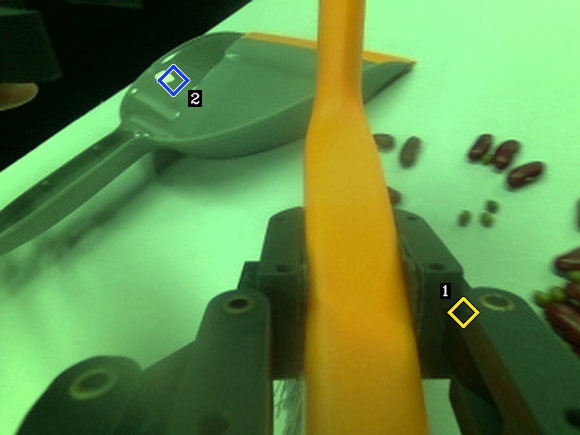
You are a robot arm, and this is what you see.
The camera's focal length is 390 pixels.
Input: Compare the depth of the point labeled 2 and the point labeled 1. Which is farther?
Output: The point labeled 2.
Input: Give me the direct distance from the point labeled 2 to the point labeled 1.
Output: 297mm.
